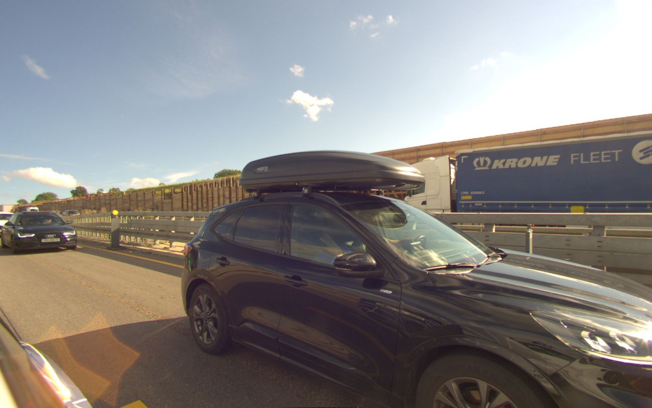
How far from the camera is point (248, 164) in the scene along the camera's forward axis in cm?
380

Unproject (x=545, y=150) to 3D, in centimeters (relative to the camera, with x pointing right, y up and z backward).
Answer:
(893, 202, -1348)

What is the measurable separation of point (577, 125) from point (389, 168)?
35.6 feet

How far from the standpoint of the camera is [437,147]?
873 inches

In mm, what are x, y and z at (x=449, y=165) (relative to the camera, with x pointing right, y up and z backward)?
(6097, 1724, -16077)

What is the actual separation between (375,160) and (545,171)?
12.9 metres

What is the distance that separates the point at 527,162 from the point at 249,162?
1367 centimetres

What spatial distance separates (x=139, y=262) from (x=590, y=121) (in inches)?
824

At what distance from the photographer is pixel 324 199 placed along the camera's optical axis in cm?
304

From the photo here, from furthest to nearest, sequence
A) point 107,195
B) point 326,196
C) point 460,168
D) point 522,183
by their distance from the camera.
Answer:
point 107,195, point 460,168, point 522,183, point 326,196

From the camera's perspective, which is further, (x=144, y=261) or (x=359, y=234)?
(x=144, y=261)

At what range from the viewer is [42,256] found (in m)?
11.3

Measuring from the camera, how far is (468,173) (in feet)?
50.6

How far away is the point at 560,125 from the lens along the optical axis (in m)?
17.9

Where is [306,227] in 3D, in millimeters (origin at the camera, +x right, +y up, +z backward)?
(-131, -220, -3125)

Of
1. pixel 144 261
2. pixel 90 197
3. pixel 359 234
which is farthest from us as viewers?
pixel 90 197

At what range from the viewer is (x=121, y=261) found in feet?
32.3

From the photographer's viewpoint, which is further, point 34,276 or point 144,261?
point 144,261

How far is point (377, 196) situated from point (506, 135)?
19.1 meters

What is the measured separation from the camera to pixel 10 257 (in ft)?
36.7

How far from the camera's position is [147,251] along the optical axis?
1178 centimetres

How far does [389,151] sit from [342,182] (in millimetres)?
22412

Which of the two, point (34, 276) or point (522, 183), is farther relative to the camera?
point (522, 183)
